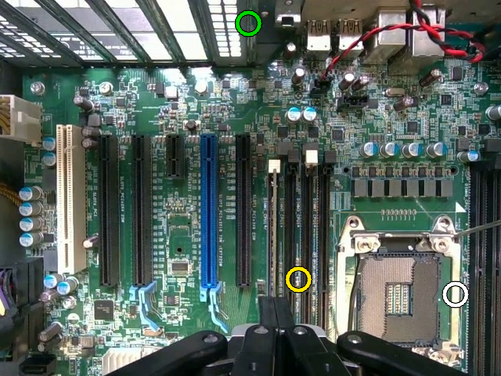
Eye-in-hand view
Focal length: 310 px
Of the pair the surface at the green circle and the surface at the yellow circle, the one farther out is the surface at the yellow circle.
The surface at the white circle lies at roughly 19.0 cm from the camera.
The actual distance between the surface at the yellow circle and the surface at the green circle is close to 14.3 cm.
